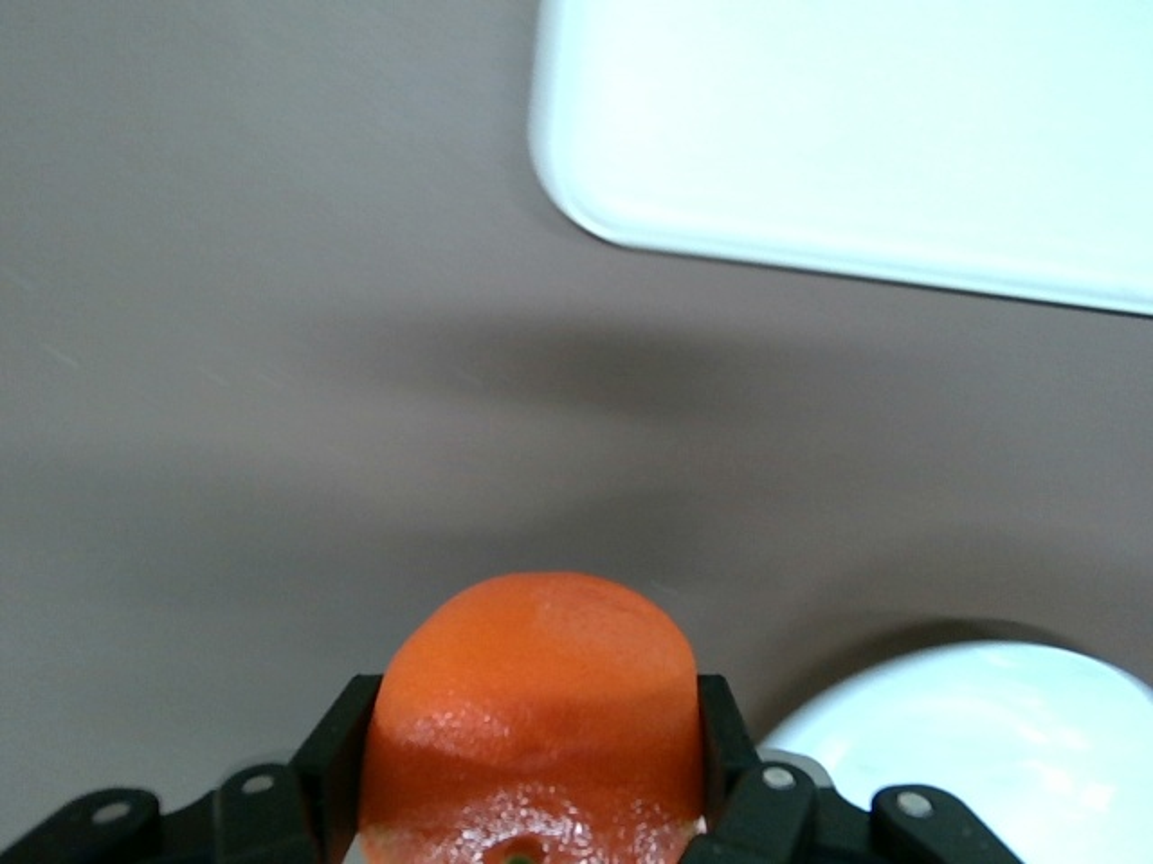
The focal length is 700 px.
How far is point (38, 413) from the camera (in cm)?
27.5
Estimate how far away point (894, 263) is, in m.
0.27
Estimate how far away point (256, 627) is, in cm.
31.2
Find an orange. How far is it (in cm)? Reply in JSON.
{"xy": [534, 733], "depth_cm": 11.9}
